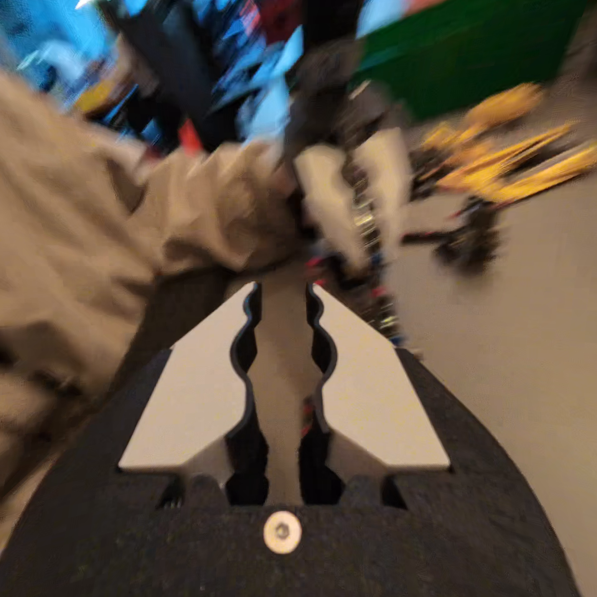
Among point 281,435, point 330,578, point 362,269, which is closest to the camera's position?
point 330,578

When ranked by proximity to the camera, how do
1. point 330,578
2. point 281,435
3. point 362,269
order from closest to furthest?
point 330,578, point 362,269, point 281,435

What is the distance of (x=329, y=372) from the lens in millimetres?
85

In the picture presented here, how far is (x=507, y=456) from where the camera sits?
0.210 feet

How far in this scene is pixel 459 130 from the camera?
1.513ft

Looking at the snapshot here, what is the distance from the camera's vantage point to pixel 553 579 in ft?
0.151

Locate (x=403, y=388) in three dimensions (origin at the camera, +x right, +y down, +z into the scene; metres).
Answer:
(0.027, 0.024, 0.080)

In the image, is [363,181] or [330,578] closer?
[330,578]

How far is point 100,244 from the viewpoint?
350 millimetres

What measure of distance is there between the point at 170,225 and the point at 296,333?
205mm

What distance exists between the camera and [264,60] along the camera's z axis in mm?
1419

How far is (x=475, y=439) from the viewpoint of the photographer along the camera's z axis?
6.8 centimetres

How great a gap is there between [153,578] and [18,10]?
6790 mm

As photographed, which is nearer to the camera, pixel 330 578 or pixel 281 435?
pixel 330 578

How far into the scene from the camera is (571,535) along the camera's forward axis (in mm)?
152

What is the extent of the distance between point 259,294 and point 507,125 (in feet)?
1.515

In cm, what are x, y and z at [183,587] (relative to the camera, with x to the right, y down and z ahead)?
(-1.6, 4.1, 4.0)

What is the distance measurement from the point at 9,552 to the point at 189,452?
31 millimetres

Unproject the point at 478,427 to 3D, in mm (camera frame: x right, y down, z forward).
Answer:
(41, 30, 70)

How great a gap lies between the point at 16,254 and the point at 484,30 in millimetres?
586

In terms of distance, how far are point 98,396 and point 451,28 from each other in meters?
0.782

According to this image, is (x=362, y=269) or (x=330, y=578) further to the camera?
(x=362, y=269)

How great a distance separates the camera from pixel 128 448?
0.063 m
